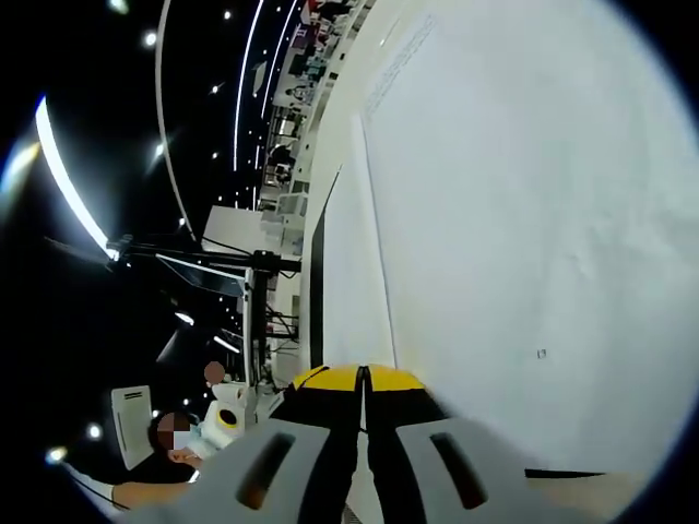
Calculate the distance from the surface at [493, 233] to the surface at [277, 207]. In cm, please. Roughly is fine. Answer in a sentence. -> That's roughly 352 centimetres.
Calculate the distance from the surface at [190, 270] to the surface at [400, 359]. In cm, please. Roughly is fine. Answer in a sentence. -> That's roughly 56 centimetres.
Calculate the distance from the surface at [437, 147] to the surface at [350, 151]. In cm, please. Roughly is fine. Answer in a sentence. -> That's roughly 20 centimetres.
